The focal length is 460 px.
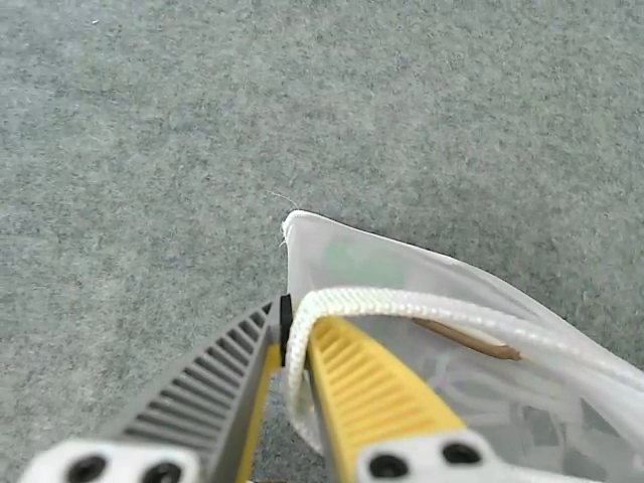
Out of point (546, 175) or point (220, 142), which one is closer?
point (220, 142)

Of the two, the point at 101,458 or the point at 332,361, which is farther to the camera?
the point at 332,361

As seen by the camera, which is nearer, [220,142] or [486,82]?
[220,142]

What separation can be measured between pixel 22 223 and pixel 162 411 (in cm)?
24.1

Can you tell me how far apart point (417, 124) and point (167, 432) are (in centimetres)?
30.0

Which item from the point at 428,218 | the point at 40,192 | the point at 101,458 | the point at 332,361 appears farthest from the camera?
the point at 428,218

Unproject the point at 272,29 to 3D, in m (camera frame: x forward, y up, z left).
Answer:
(0.328, 0.147, 0.027)

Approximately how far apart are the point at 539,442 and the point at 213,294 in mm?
232

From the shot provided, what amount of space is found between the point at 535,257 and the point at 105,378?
299 mm

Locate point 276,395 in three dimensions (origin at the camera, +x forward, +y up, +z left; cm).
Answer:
(28.2, -9.9, 2.1)

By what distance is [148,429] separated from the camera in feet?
0.26

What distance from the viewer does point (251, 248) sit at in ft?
0.97

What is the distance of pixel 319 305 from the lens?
117 millimetres

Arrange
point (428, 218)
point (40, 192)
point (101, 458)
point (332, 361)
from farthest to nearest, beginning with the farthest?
point (428, 218) → point (40, 192) → point (332, 361) → point (101, 458)

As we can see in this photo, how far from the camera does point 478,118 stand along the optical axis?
0.35 m

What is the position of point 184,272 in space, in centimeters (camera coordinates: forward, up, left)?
(28.7, -2.3, 7.9)

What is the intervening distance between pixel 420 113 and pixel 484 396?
0.661 ft

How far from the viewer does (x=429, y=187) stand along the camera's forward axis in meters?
0.33

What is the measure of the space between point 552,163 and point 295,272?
219 millimetres

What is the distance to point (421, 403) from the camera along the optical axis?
0.292 feet

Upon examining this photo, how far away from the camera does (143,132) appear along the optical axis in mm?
297

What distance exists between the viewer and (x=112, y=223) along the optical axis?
0.28 m

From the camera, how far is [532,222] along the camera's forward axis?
34.0 centimetres
